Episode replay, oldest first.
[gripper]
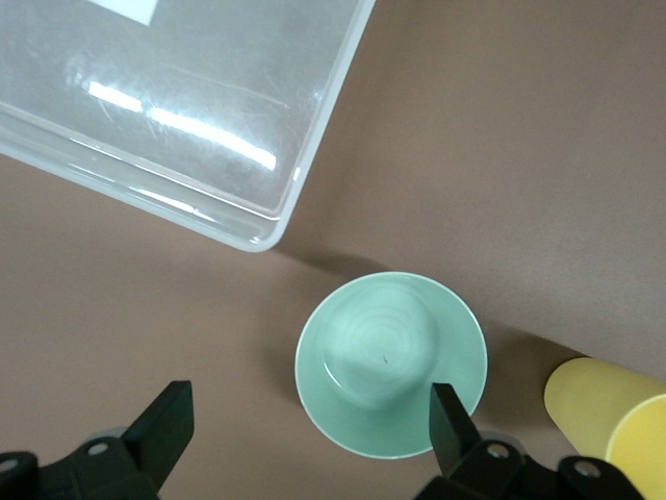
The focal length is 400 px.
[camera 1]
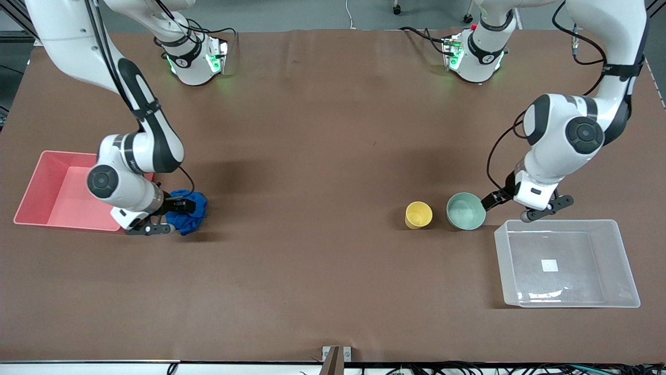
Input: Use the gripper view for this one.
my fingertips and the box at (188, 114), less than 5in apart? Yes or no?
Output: no
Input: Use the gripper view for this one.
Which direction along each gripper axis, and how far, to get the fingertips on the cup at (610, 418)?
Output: right: 6.5in / down: 1.4in / forward: 2.4in
